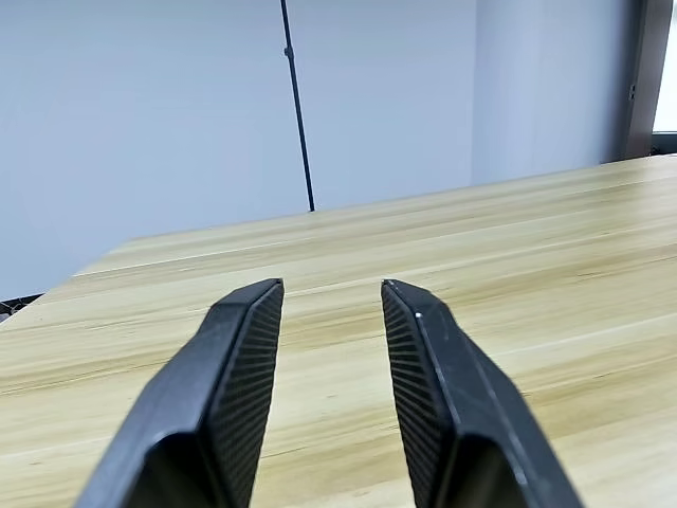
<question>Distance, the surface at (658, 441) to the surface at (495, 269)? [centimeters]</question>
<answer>Around 26.6 centimetres, point to point.</answer>
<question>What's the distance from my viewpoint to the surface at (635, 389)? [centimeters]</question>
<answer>About 23.8 centimetres from the camera.</answer>
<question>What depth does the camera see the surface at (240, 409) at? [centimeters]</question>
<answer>It's 6.4 centimetres away.</answer>
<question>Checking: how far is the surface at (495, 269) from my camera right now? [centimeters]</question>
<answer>44.2 centimetres.</answer>
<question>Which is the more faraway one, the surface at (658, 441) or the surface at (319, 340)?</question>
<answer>My answer is the surface at (319, 340).</answer>
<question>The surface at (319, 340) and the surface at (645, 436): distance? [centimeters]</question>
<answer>They're about 26.4 centimetres apart.</answer>
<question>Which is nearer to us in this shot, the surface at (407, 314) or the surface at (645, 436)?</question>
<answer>The surface at (407, 314), I think.</answer>
